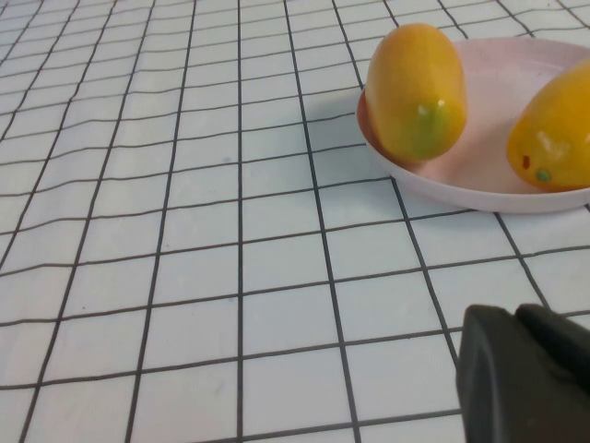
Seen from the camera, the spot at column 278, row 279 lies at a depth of 30.5 centimeters.
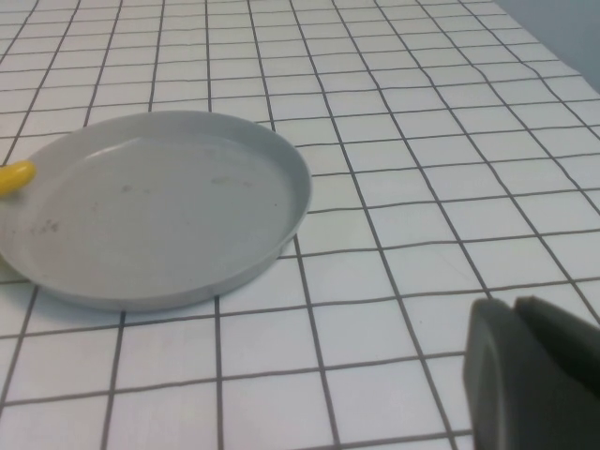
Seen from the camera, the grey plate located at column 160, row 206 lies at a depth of 37.3 centimeters.
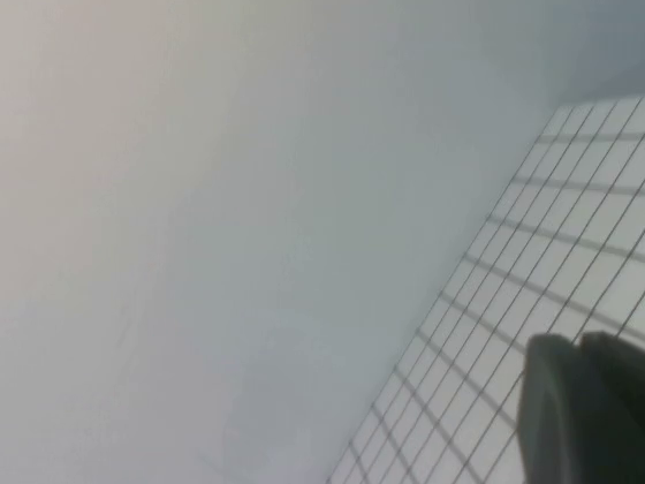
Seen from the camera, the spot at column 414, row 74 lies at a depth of 73.1 centimeters.
